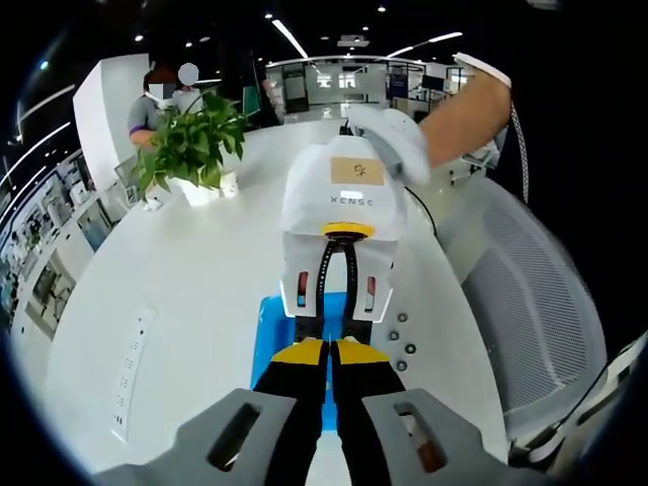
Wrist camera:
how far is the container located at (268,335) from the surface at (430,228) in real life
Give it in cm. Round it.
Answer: 38 centimeters
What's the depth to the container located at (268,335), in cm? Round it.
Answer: 25 centimeters
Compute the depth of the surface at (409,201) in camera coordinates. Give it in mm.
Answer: 510 millimeters
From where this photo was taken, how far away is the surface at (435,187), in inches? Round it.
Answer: 82 inches
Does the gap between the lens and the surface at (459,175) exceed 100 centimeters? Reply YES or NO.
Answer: YES
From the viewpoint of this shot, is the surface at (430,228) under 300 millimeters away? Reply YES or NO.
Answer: NO
